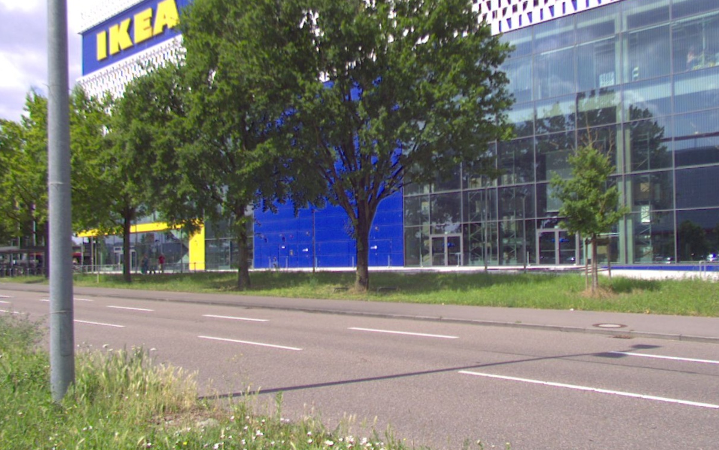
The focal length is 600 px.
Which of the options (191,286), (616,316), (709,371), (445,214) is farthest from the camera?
(445,214)

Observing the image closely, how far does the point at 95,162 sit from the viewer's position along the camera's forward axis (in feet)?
115

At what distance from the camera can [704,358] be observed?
9.83 metres

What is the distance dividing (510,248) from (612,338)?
44.0 meters

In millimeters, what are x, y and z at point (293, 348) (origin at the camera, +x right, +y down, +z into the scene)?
(-1197, 2158, 10670)

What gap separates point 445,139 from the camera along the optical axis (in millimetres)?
22430

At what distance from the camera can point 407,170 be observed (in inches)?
941

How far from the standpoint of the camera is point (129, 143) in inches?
1092

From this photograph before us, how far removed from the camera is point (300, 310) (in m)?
20.9

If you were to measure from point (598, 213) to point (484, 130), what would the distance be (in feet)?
19.1

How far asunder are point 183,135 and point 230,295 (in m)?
8.26

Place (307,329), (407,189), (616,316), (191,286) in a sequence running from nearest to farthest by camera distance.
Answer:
(307,329) → (616,316) → (407,189) → (191,286)

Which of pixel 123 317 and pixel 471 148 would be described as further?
pixel 471 148

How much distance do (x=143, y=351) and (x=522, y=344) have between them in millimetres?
7247

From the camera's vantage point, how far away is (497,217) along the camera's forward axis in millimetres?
52321

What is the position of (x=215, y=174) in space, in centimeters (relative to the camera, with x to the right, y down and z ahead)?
(-745, -256, 3111)

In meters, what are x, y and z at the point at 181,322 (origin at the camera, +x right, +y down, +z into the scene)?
(-5.17, 2.74, 17.31)

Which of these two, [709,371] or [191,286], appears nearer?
[709,371]

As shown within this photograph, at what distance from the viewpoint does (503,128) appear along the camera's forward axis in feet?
85.3

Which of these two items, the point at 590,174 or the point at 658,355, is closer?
the point at 658,355

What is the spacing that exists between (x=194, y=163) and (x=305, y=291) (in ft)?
25.2

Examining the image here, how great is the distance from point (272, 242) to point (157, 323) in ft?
121

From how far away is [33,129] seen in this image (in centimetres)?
4564
